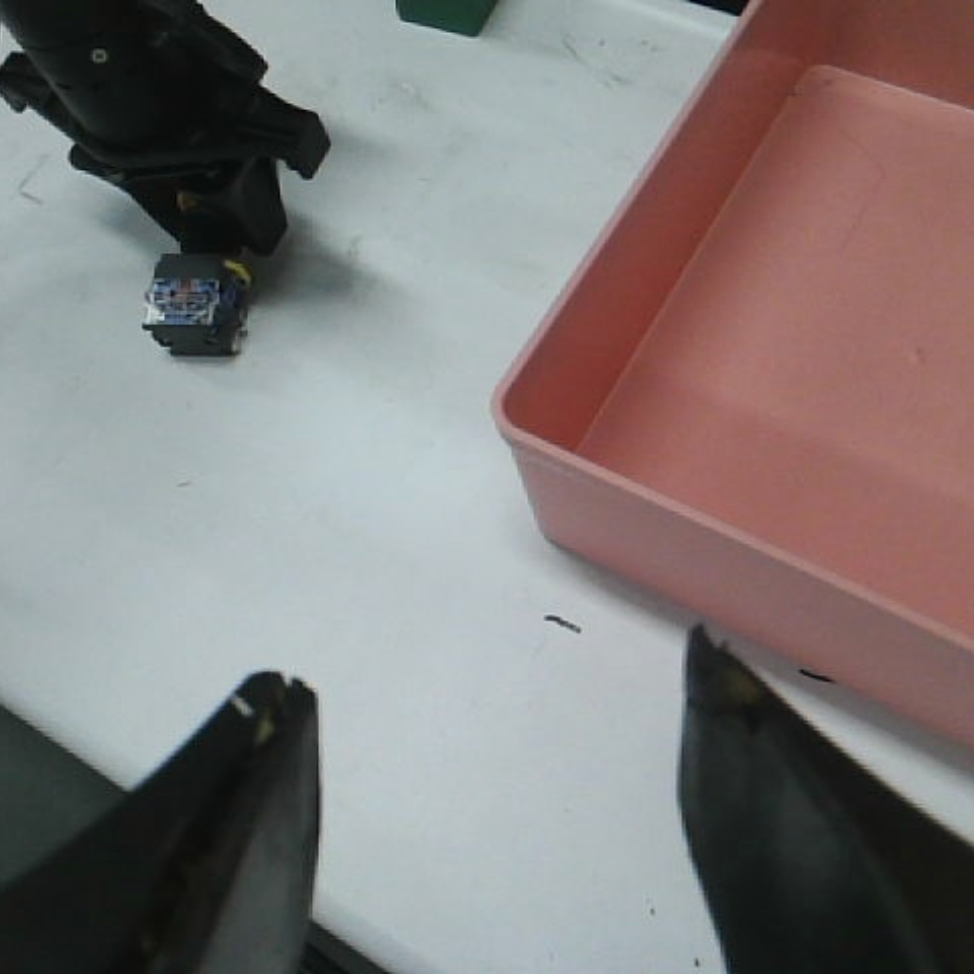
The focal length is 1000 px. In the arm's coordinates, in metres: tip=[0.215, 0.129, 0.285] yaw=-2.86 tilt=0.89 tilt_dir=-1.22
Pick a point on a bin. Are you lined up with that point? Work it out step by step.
Bin: pixel (642, 510)
Spot straight below the gripper: (561, 942)
Gap right in the image ~ 0.035 m
Gap up in the image ~ 0.117 m
Image right, in the arm's axes = (cos(yaw), sin(yaw)) = (cos(-2.86), sin(-2.86)) = (-0.961, -0.278)
Image up, in the arm's axes = (-sin(yaw), cos(yaw)) = (0.278, -0.961)
Move = gap right * image right + gap up * image up = 0.035 * (-0.961, -0.278) + 0.117 * (0.278, -0.961) = (-0.001, -0.122) m
New position = tip + move = (0.215, 0.129) + (-0.001, -0.122) = (0.214, 0.007) m
Length of the move = sqrt((-0.001)**2 + (-0.122)**2) = 0.122 m
Lined up (within 0.02 m)? 0.122 >= 0.02, so no
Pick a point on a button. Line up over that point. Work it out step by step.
Button: pixel (197, 299)
Spot straight below the gripper: (561, 942)
Gap right in the image ~ -0.149 m
Gap up in the image ~ 0.263 m
Image right, in the arm's axes = (cos(yaw), sin(yaw)) = (cos(-2.86), sin(-2.86)) = (-0.961, -0.278)
Image up, in the arm's axes = (-sin(yaw), cos(yaw)) = (0.278, -0.961)
Move = gap right * image right + gap up * image up = -0.149 * (-0.961, -0.278) + 0.263 * (0.278, -0.961) = (0.216, -0.211) m
New position = tip + move = (0.215, 0.129) + (0.216, -0.211) = (0.431, -0.082) m
Length of the move = sqrt(0.216**2 + (-0.211)**2) = 0.302 m
Lined up before the move (within 0.02 m)? 0.302 >= 0.02, so no
